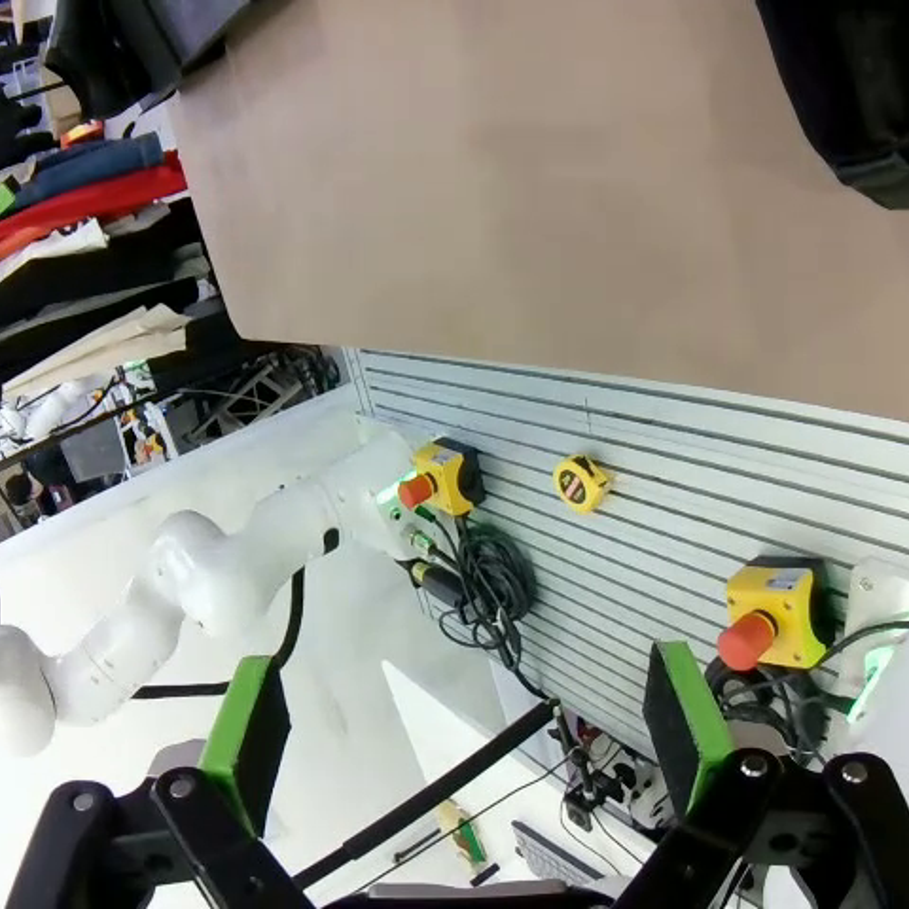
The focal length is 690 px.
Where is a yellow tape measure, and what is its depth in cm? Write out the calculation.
Location: (582, 483)
Edge pixels: (561, 463), (598, 500)
Apparent size = sqrt((598 - 561)^2 + (500 - 463)^2) = 52 px
Physical size: about 5.7 cm
Distance = focal length * physical size / apparent size = 690 * 5.7 / 52 = 75.6 cm
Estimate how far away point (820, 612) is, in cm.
52.1
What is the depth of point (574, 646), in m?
0.908
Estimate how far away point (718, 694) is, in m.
0.650
